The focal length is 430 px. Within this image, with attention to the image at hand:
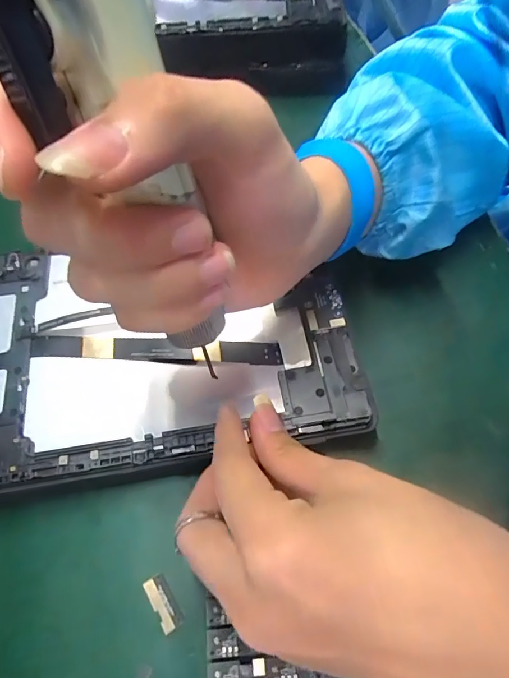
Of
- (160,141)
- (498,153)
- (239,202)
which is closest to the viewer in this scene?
(160,141)

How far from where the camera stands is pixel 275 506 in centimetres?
15.0

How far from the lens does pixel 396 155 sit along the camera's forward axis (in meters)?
0.22

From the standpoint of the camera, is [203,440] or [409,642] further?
[203,440]

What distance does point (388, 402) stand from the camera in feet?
0.82

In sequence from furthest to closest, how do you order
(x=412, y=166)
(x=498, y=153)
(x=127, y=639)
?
(x=498, y=153) → (x=412, y=166) → (x=127, y=639)

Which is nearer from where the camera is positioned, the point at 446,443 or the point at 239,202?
the point at 239,202

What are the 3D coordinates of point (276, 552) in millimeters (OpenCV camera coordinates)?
(7, 68, 136)

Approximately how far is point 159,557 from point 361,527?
126mm

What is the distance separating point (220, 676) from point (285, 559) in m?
0.10

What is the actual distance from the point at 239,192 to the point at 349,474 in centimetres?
11.4

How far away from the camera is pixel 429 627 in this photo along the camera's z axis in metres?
0.13

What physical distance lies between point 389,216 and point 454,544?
0.17 meters

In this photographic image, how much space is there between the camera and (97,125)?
0.11m

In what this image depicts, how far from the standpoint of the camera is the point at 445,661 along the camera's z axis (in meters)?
0.13

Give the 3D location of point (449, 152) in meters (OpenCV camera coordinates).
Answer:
(0.112, -0.107, 0.248)

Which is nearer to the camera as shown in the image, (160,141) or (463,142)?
(160,141)

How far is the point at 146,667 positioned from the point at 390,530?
14.5cm

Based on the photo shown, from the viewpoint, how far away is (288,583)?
0.434 ft

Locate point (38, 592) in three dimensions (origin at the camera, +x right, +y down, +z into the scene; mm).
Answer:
(-110, 129, 217)

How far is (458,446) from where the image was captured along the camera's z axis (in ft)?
0.79

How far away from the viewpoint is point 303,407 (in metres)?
0.23
